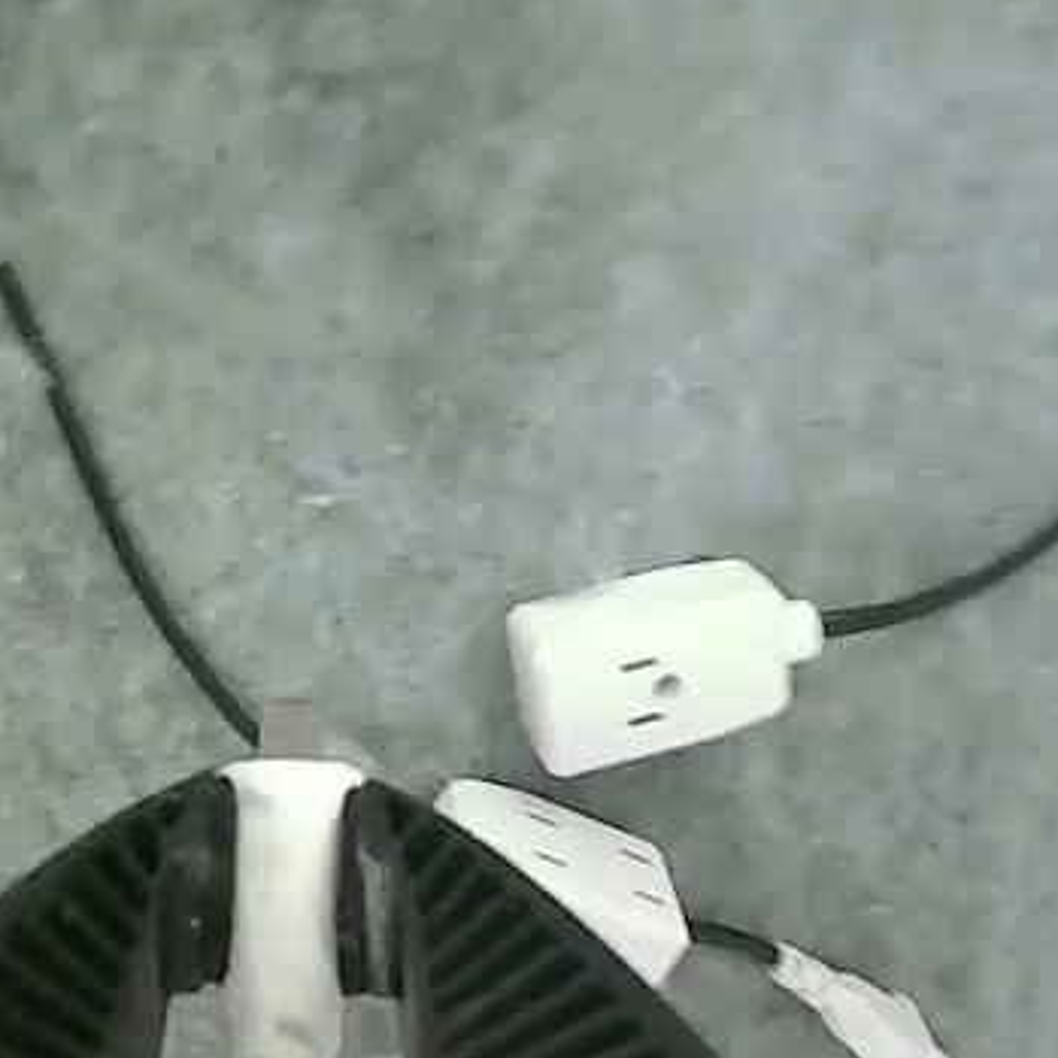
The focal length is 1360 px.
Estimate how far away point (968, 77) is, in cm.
25.3
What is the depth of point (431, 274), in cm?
24.2
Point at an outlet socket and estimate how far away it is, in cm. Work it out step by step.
Pixel: (662, 671)
Edge pixels: (519, 698), (823, 617)
Size in the image = √((823 - 519)² + (698 - 617)²) = 315 px
True size ≈ 6.3 cm
Distance = focal length · true size / size in the image = 1360 · 6.3 / 315 = 27.2 cm
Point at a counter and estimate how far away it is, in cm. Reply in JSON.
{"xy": [907, 237], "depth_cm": 26.0}
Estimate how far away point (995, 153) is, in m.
0.258
